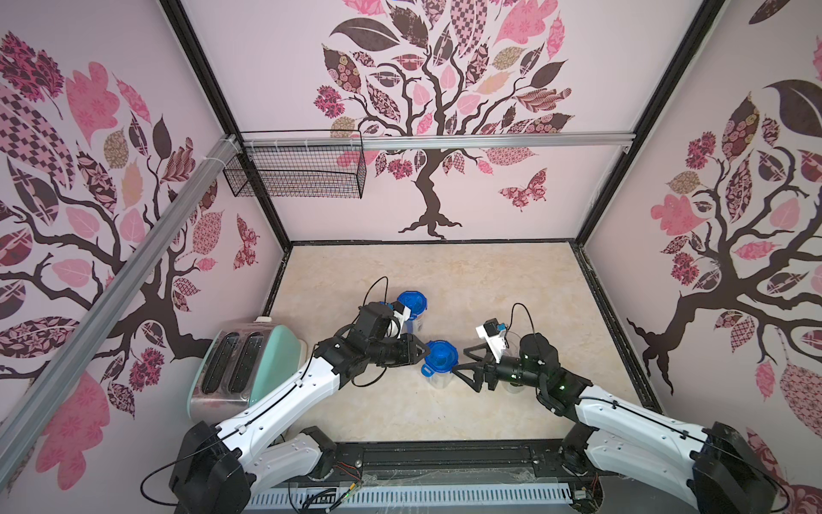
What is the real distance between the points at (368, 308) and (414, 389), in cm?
38.4
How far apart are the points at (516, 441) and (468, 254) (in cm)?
65.0
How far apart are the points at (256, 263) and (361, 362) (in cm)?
70.1
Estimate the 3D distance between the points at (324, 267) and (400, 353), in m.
0.612
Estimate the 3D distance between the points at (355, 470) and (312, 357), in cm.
38.1
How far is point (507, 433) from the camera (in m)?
0.801
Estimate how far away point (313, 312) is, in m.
1.036
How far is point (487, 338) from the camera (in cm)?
69.7
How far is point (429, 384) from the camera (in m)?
0.872
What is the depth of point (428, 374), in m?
0.754
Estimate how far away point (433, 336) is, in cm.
97.1
